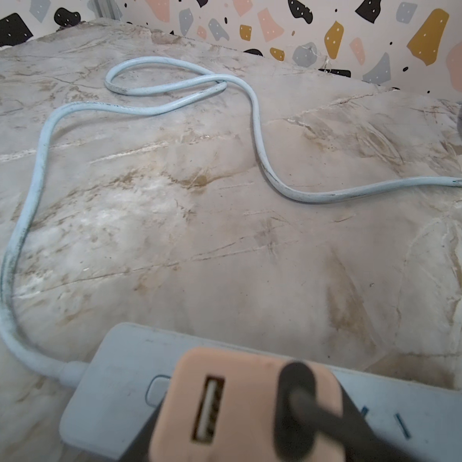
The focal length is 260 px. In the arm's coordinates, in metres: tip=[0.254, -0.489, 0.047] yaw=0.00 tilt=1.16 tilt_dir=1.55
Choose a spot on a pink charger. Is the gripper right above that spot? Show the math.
Pink charger: at (236, 383)
Going straight down, the gripper lands at: (257, 386)
Error right in the image ≈ -0.007 m
Error up in the image ≈ -0.006 m
Image right, in the arm's axes = (cos(yaw), sin(yaw)) = (cos(0.00), sin(0.00)) = (1.000, 0.000)
Image up, in the arm's axes = (-sin(yaw), cos(yaw)) = (0.000, 1.000)
Move = error right × image right + error up × image up = -0.007 × (1.000, 0.000) + (-0.006) × (0.000, 1.000) = (-0.007, -0.006) m
Target = tip + move = (0.254, -0.489) + (-0.007, -0.006) = (0.247, -0.495) m
Distance to move = √((-0.007)² + (-0.006)²) = 0.009 m
Lined up (within 0.02 m)? 0.009 < 0.02, so yes
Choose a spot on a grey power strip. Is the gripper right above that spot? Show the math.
Grey power strip: at (124, 360)
Going straight down, the gripper lands at: (257, 386)
Error right in the image ≈ -0.055 m
Error up in the image ≈ 0.012 m
Image right, in the arm's axes = (cos(yaw), sin(yaw)) = (cos(0.00), sin(0.00)) = (1.000, 0.000)
Image up, in the arm's axes = (-sin(yaw), cos(yaw)) = (0.000, 1.000)
Move = error right × image right + error up × image up = -0.055 × (1.000, 0.000) + 0.012 × (0.000, 1.000) = (-0.055, 0.012) m
Target = tip + move = (0.254, -0.489) + (-0.055, 0.012) = (0.199, -0.477) m
Distance to move = √((-0.055)² + 0.012²) = 0.056 m
Lined up (within 0.02 m)? 0.056 ≥ 0.02, so no
